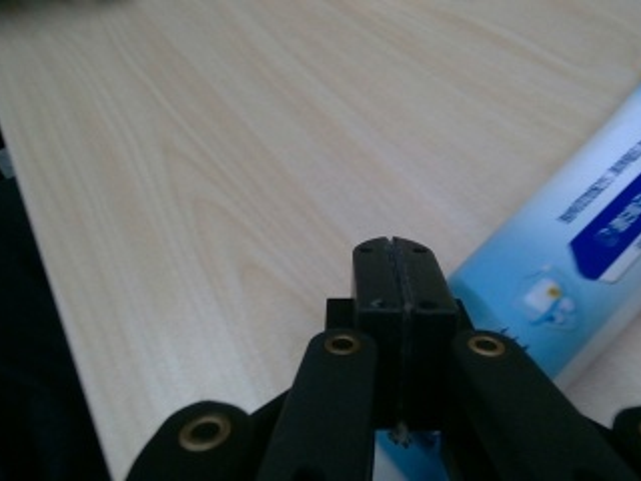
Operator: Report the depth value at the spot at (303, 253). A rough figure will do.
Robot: 167 mm
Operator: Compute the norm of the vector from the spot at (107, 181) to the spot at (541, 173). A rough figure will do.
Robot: 193 mm
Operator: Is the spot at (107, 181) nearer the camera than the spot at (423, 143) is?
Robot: no
